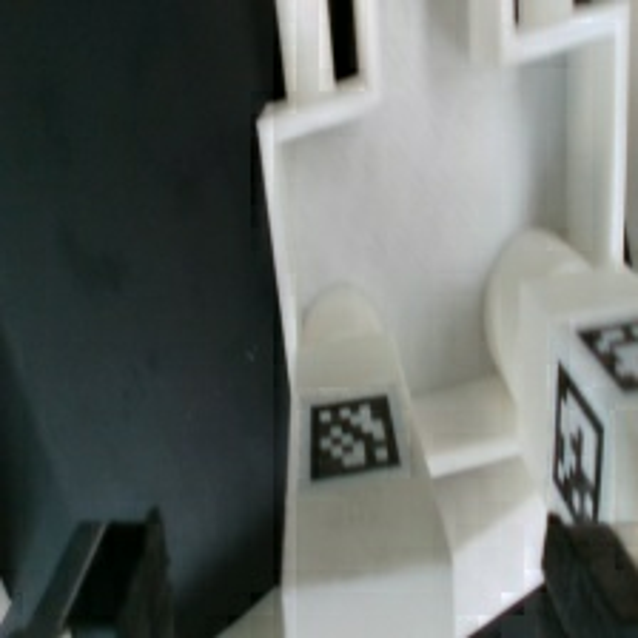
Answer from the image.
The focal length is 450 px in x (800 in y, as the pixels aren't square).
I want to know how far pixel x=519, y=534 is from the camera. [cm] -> 15.1
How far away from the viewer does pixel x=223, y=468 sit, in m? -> 0.177
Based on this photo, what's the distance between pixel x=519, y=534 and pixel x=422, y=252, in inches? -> 2.5
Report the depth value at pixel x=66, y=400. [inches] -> 6.7
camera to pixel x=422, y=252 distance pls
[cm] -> 16.1
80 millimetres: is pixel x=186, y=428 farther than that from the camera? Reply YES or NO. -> YES
